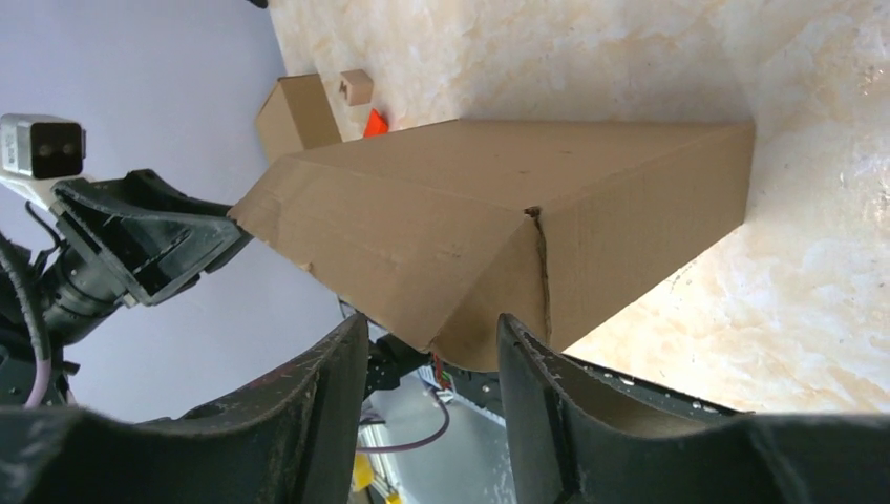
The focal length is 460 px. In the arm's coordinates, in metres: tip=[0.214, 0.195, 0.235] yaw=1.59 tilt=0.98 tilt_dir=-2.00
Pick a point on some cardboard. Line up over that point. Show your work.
Cardboard: pixel (459, 221)
Going straight down, the gripper lands at: (433, 317)
Error right in the image ≈ -0.023 m, ignoring height (the point only appears right of the landing spot because of the viewpoint)
Error up in the image ≈ 0.019 m
Image right, in the arm's axes = (cos(yaw), sin(yaw)) = (cos(1.59), sin(1.59)) = (-0.019, 1.000)
Image up, in the arm's axes = (-sin(yaw), cos(yaw)) = (-1.000, -0.019)
Move = error right × image right + error up × image up = -0.023 × (-0.019, 1.000) + 0.019 × (-1.000, -0.019) = (-0.019, -0.023) m
Target = tip + move = (0.214, 0.195) + (-0.019, -0.023) = (0.195, 0.172) m
Distance to move = √((-0.019)² + (-0.023)²) = 0.030 m
Already lined up (within 0.02 m)? 0.030 ≥ 0.02, so no
